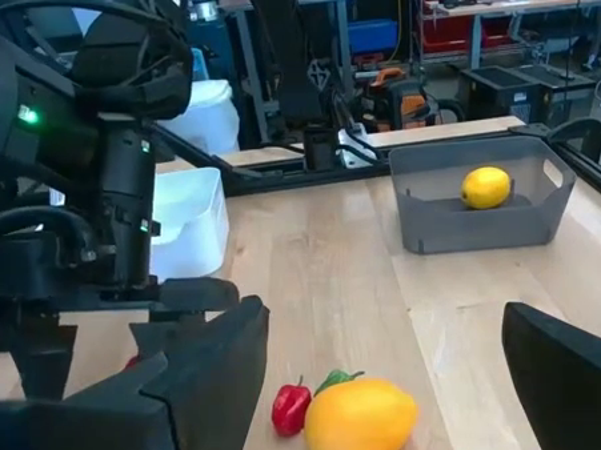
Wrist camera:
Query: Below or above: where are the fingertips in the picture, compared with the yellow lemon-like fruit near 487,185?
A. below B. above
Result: A
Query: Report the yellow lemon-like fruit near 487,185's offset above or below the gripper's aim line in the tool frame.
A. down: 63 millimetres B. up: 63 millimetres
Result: A
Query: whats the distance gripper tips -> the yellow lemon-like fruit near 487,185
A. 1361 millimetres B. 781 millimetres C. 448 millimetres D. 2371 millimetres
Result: C
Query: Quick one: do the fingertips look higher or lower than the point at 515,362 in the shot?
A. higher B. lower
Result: A
